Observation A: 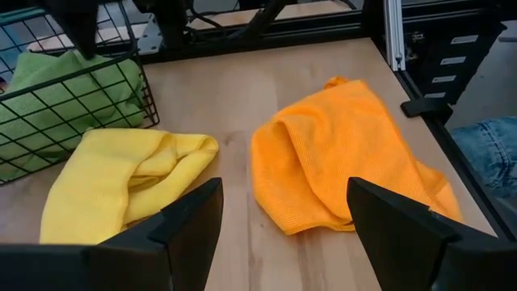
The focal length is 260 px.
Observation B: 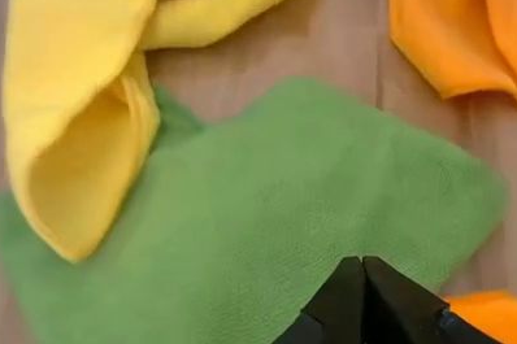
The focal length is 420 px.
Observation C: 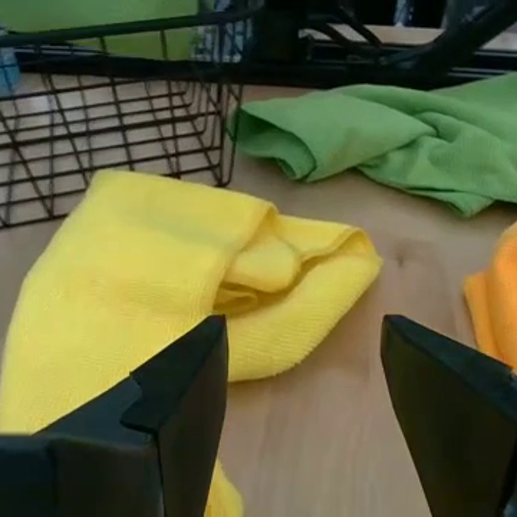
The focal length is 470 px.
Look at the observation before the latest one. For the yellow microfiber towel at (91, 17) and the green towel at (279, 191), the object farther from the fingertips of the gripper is the yellow microfiber towel.
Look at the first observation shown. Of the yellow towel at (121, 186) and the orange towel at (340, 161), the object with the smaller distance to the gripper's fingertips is the orange towel.
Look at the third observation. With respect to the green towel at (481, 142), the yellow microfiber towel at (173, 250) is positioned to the left in the frame.
